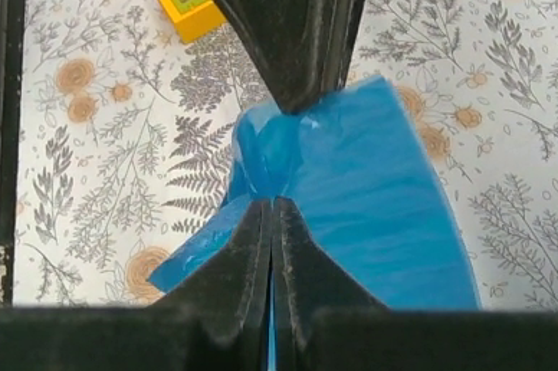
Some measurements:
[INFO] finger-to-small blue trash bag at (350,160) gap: 2.5 centimetres
